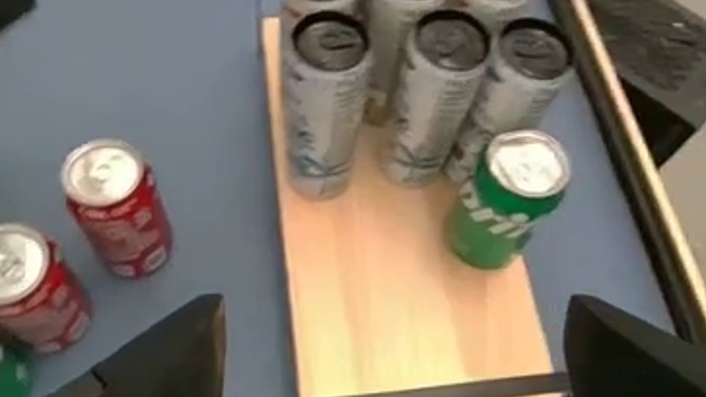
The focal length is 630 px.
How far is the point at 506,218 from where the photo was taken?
0.439 metres

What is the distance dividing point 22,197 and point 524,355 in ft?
1.460

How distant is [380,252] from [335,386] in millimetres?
116

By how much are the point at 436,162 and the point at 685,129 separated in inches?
28.33

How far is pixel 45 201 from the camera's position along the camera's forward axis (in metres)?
0.552

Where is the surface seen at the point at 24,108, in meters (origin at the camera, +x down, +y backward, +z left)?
(-0.086, -0.598, 0.313)

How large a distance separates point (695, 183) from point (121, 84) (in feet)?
4.976

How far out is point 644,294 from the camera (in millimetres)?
564

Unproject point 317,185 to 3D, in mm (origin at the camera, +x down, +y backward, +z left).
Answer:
(-10, -518, 29)

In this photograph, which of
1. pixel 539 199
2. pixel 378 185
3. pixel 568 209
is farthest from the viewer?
pixel 568 209

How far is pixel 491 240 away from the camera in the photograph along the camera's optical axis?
46.7 cm

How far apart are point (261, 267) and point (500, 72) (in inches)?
10.02

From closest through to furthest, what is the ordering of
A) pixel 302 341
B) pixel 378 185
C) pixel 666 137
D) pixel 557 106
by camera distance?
pixel 302 341 → pixel 378 185 → pixel 557 106 → pixel 666 137

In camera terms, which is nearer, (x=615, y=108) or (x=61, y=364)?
(x=61, y=364)

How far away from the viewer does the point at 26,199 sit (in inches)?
21.71

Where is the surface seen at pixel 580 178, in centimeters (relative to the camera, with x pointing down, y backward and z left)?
(-2.0, -62.3, -22.3)

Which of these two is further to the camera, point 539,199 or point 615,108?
point 615,108

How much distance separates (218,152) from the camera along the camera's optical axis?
0.595 meters

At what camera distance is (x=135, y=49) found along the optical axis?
2.122 feet

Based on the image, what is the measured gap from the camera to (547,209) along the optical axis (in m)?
0.430

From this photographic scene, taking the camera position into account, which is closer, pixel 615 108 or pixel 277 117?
pixel 277 117

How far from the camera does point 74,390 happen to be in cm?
7.0

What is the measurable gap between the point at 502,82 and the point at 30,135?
429 mm
